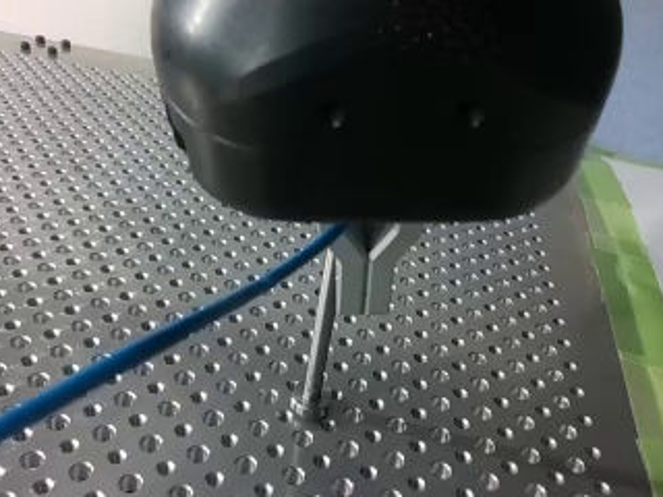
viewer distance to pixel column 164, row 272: 36.4 centimeters
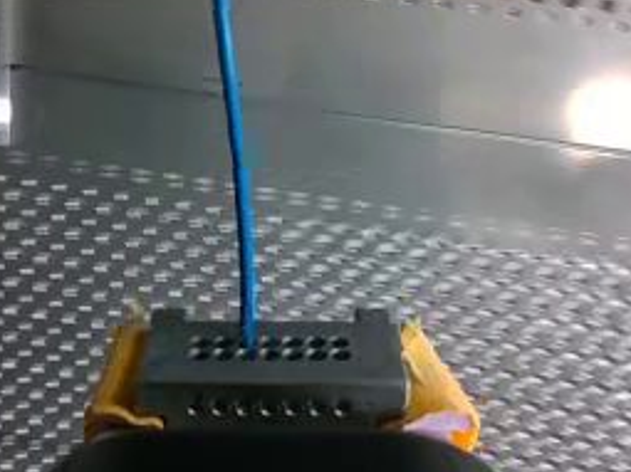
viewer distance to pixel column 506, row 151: 46.1 centimeters
